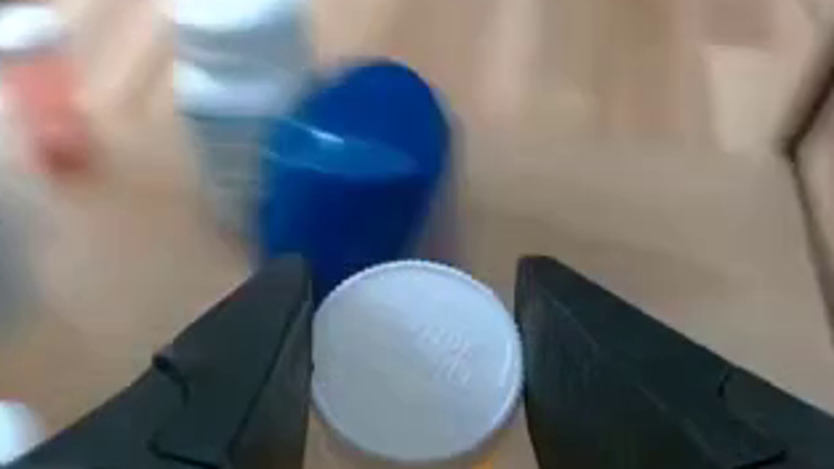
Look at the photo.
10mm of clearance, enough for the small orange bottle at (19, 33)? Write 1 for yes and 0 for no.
0

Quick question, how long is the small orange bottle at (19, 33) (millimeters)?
64

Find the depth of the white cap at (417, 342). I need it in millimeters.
101

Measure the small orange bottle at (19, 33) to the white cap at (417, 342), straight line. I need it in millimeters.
241

